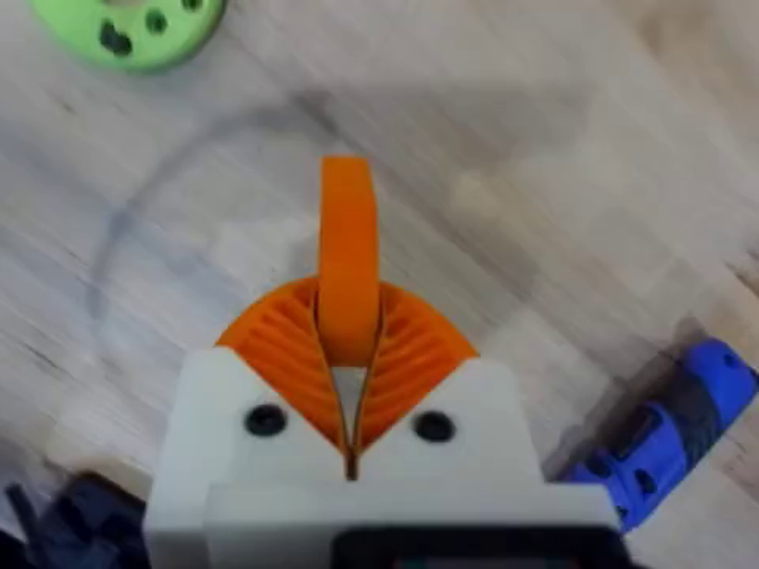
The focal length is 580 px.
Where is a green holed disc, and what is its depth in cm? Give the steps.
Position in the image: (130, 33)
Edges: (56, 35), (209, 35)
Apparent size = 209 − 56 = 153 px
Actual size ≈ 6.8 cm
Depth = focal length × actual size ÷ apparent size = 580 × 6.8 ÷ 153 = 25.8 cm
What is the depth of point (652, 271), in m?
0.337
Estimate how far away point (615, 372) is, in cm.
35.5
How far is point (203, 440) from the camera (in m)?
0.138
